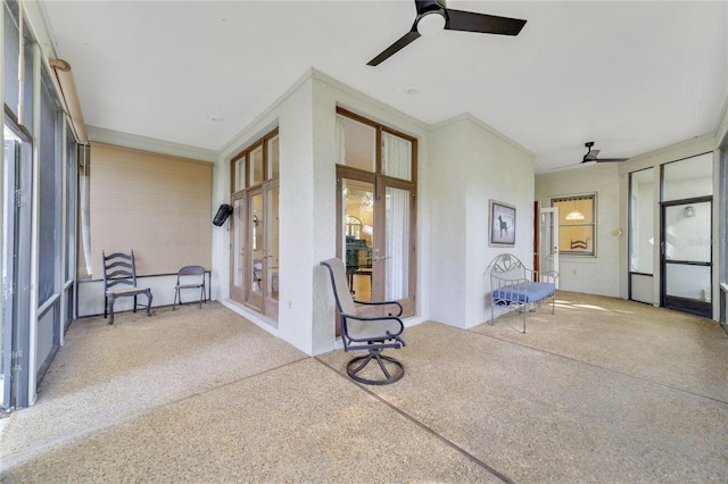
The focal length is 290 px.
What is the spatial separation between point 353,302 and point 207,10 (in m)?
2.74

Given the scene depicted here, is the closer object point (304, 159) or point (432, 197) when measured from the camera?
point (304, 159)

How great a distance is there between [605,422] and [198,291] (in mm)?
6039

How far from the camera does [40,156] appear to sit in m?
2.51

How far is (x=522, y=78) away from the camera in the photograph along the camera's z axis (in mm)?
3162

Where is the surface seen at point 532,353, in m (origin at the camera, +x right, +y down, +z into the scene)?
(1.85, 1.22, 3.17)

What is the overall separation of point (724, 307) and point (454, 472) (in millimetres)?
5637

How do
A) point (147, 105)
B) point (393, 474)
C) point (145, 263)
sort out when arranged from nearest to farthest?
point (393, 474) → point (147, 105) → point (145, 263)

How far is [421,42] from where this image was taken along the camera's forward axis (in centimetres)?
261

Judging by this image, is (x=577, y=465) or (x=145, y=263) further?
(x=145, y=263)

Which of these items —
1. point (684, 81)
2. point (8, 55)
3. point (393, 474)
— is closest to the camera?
point (393, 474)

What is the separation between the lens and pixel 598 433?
1877mm

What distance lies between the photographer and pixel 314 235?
307 centimetres

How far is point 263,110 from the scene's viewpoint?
3.95m

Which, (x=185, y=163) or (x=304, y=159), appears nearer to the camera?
(x=304, y=159)

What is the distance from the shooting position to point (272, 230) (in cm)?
419

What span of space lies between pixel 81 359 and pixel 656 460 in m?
4.72

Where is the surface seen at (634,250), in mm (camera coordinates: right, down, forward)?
(5718, 181, 6148)

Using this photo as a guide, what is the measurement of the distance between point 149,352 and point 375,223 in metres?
2.95

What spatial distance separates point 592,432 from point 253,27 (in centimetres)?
394

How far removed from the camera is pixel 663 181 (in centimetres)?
552

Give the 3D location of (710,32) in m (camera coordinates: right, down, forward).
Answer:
(2.92, -1.77, 2.45)

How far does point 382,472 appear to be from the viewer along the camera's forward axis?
1.55 meters
